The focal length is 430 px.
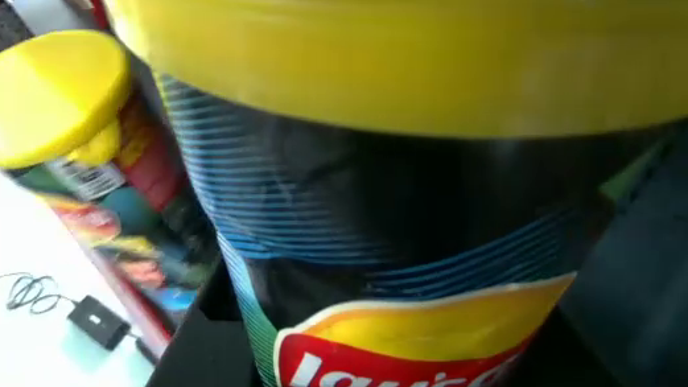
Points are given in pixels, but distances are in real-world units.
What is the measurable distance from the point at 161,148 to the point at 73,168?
0.04 m

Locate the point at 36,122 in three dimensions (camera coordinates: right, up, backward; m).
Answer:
(-0.115, 0.027, -0.157)

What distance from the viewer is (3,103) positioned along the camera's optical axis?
6.43 inches

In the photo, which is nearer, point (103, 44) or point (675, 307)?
point (103, 44)

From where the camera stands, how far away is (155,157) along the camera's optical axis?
190 mm

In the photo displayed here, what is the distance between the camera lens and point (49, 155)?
15.5 centimetres

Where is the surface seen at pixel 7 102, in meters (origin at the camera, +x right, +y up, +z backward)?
(-0.131, 0.036, -0.163)

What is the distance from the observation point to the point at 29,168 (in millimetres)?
157

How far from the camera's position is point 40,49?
0.18 metres

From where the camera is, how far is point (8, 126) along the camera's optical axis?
6.19 inches

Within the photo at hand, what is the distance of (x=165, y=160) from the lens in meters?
0.20

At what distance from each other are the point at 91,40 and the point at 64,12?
60.5cm

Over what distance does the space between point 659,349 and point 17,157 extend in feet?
1.22

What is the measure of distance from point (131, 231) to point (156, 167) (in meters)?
0.04

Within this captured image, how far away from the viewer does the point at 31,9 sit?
2.191 feet
